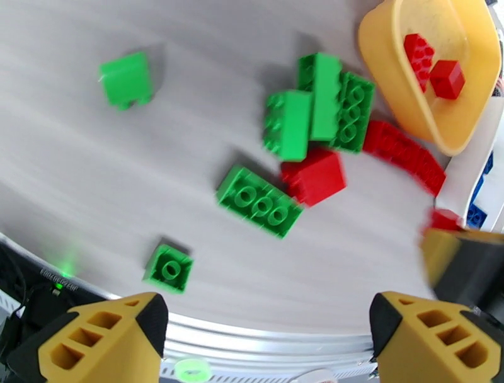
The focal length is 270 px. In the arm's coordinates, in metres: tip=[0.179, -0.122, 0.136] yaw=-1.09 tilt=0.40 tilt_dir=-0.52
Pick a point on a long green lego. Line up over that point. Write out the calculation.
Long green lego: pixel (260, 201)
Where the gripper would land: (207, 204)
Error right in the picture ≈ 0.039 m
Error up in the picture ≈ 0.005 m
Picture right, in the arm's axes = (cos(yaw), sin(yaw)) = (cos(-1.09), sin(-1.09)) = (0.462, -0.887)
Picture up, in the arm's axes = (-sin(yaw), cos(yaw)) = (0.887, 0.462)
Move = error right · picture right + error up · picture up = 0.039 · (0.462, -0.887) + 0.005 · (0.887, 0.462) = (0.022, -0.032) m
Goal = tip + move = (0.179, -0.122) + (0.022, -0.032) = (0.201, -0.154) m
Distance to move = √(0.022² + (-0.032)²) = 0.039 m
Lined up to begin with (within 0.02 m)? 0.039 ≥ 0.02, so no
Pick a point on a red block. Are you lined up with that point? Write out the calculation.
Red block: pixel (315, 176)
Where the gripper would land: (207, 204)
Error right in the picture ≈ 0.077 m
Error up in the picture ≈ 0.024 m
Picture right, in the arm's axes = (cos(yaw), sin(yaw)) = (cos(-1.09), sin(-1.09)) = (0.462, -0.887)
Picture up, in the arm's axes = (-sin(yaw), cos(yaw)) = (0.887, 0.462)
Move = error right · picture right + error up · picture up = 0.077 · (0.462, -0.887) + 0.024 · (0.887, 0.462) = (0.057, -0.057) m
Goal = tip + move = (0.179, -0.122) + (0.057, -0.057) = (0.236, -0.179) m
Distance to move = √(0.057² + (-0.057)²) = 0.081 m
Lined up (within 0.02 m)? 0.081 ≥ 0.02, so no
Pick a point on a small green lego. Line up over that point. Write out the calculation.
Small green lego: pixel (169, 269)
Where the gripper would land: (207, 204)
Error right in the picture ≈ -0.037 m
Error up in the picture ≈ -0.049 m
Picture right, in the arm's axes = (cos(yaw), sin(yaw)) = (cos(-1.09), sin(-1.09)) = (0.462, -0.887)
Picture up, in the arm's axes = (-sin(yaw), cos(yaw)) = (0.887, 0.462)
Move = error right · picture right + error up · picture up = -0.037 · (0.462, -0.887) + (-0.049) · (0.887, 0.462) = (-0.061, 0.010) m
Goal = tip + move = (0.179, -0.122) + (-0.061, 0.010) = (0.118, -0.112) m
Distance to move = √((-0.061)² + 0.010²) = 0.062 m
Lined up to begin with (within 0.02 m)? 0.062 ≥ 0.02, so no
